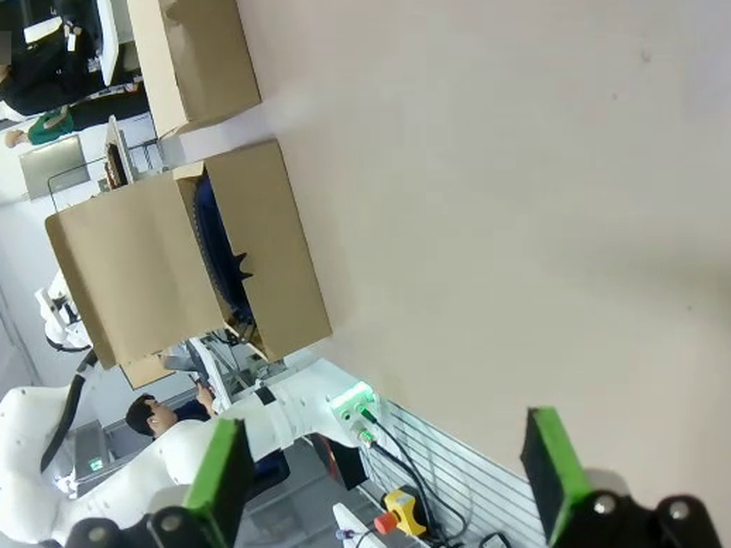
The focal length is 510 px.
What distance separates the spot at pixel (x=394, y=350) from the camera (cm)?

48.5 cm

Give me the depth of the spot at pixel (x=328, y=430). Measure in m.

0.889 m

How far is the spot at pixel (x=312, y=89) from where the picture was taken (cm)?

43.2 cm

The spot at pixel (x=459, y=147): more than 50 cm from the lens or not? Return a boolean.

false

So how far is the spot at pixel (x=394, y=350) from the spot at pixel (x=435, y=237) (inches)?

6.2 in

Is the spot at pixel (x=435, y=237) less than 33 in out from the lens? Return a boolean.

true

